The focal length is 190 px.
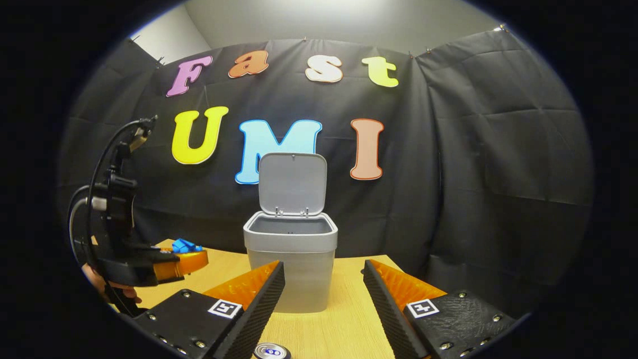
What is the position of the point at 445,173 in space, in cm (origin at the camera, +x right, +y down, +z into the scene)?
(56.2, -3.9, 65.0)

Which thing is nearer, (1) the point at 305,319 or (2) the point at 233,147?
(1) the point at 305,319

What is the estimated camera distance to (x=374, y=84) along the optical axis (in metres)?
0.77

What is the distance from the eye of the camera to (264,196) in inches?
19.45

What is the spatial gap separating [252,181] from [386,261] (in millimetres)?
663

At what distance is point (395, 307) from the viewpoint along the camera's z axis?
0.07m

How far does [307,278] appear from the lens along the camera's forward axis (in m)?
0.32

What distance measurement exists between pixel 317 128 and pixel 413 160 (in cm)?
47.7

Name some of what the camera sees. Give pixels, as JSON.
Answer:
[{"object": "pop can", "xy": [272, 354]}]

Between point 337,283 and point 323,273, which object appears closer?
point 323,273

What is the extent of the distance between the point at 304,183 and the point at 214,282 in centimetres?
45.9

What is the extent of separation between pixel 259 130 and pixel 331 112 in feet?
1.08

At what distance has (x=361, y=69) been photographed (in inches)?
30.53

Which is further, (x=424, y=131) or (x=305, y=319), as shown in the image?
(x=424, y=131)

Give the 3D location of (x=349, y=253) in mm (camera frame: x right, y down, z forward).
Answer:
(144, 400, 775)

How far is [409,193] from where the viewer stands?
0.77 m

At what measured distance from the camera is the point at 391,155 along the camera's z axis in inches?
31.02

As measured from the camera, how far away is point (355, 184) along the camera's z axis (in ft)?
2.53
